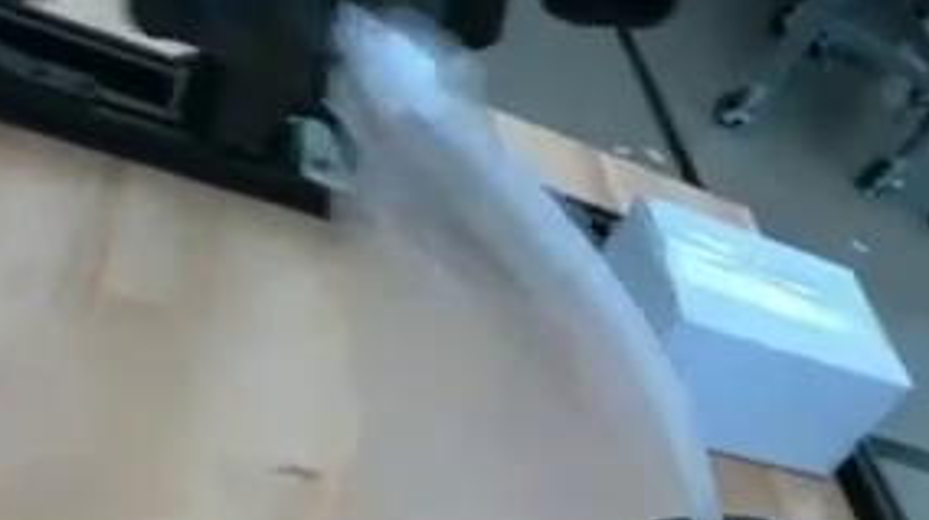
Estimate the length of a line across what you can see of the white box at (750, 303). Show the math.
Real size ≈ 15.9 cm
Opposite edges: (703, 215), (836, 462)
Size in pixels = √((836 − 703)² + (462 − 215)²) = 281 px
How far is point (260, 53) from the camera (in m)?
0.197
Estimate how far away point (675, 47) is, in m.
3.432
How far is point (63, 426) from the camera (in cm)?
38.0
